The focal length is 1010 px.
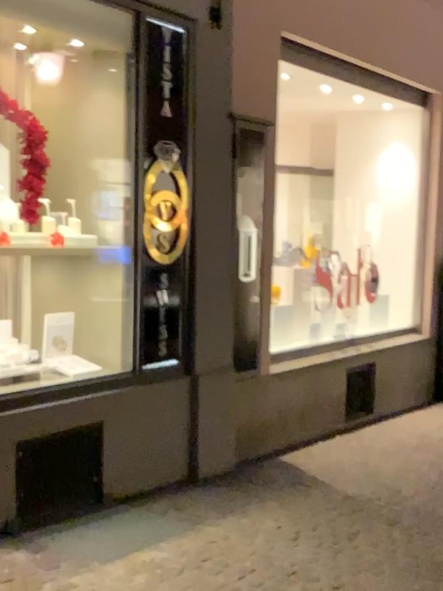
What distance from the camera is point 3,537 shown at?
14.3ft

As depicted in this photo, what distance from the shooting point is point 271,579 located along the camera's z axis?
4.00m

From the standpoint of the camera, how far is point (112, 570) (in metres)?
3.97

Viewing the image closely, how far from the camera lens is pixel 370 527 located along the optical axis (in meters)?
4.80

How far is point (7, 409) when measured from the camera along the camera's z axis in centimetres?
441
